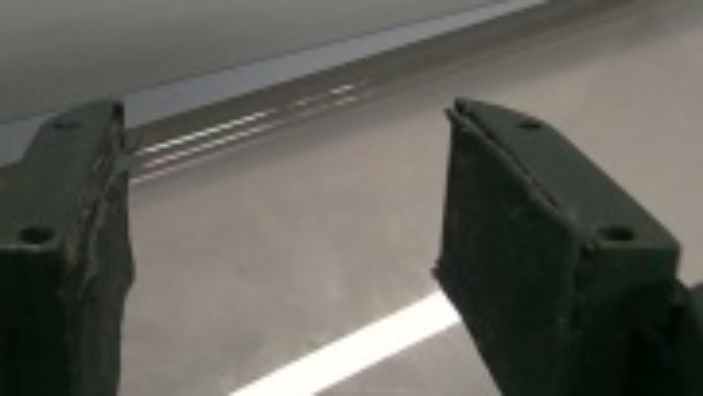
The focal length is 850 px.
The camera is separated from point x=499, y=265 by 3.6 inches.
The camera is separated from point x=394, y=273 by 6.5 inches.
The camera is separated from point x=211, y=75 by 7.1 inches.
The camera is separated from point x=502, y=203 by 3.5 inches.
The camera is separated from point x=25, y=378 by 2.8 inches.
